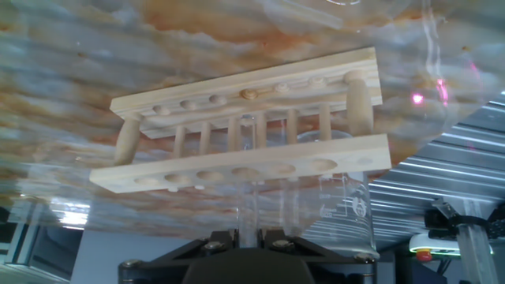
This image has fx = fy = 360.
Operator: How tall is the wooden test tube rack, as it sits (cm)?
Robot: 8.9
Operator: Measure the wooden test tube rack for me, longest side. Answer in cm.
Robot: 21.7
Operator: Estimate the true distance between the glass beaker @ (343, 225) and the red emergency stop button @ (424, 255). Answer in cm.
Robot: 52.5
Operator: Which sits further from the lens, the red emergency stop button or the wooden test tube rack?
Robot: red emergency stop button
